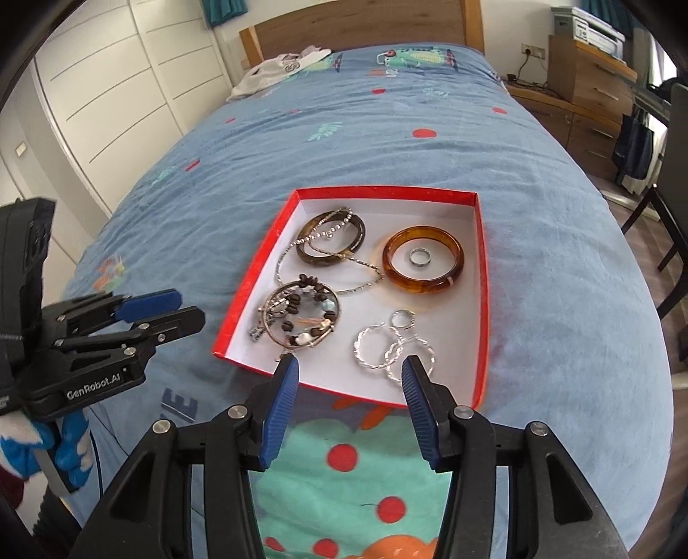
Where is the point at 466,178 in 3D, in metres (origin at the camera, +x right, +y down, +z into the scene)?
(0.152, -0.150, 0.300)

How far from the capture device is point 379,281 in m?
0.242

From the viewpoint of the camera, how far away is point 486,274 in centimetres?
17.8

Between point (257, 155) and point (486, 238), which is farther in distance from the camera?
point (257, 155)

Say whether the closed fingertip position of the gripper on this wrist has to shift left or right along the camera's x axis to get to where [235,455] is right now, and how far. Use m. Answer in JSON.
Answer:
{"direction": "left", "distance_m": 0.031}

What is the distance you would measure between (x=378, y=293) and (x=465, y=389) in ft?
0.368

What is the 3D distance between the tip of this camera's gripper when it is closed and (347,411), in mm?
76

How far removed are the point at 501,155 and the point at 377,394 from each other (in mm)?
385

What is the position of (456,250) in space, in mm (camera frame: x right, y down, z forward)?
(99, -39, 232)

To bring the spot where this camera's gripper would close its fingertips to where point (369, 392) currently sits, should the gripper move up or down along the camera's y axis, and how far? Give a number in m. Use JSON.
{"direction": "down", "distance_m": 0.038}

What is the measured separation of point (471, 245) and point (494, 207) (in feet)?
0.251

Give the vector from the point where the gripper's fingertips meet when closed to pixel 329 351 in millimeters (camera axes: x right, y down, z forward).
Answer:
(-19, 12, 86)

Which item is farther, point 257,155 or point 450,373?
point 257,155

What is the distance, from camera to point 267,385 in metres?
0.090

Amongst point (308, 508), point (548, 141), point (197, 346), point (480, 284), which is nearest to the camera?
point (308, 508)

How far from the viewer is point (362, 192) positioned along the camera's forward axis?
271 mm

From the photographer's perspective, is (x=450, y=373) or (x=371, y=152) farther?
(x=371, y=152)

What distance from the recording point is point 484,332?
16.2 centimetres

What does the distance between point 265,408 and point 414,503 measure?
13.3 cm

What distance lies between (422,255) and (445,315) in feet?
0.220

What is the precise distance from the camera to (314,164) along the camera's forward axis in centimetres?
38.4

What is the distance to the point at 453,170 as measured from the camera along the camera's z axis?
316 mm

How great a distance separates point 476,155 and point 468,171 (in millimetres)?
57

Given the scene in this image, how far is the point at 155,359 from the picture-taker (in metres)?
0.242

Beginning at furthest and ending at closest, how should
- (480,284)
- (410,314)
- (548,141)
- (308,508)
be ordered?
(548,141) → (410,314) → (480,284) → (308,508)

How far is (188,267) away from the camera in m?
0.308

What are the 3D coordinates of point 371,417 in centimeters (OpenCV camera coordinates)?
(1.6, 9.0, 17.8)
